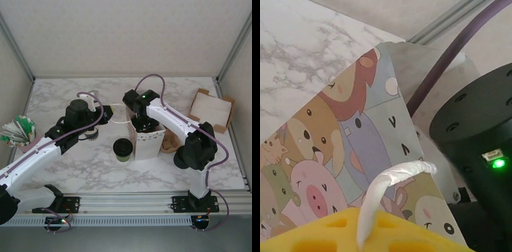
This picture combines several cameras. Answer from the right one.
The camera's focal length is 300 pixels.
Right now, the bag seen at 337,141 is 9.0cm from the gripper tips.
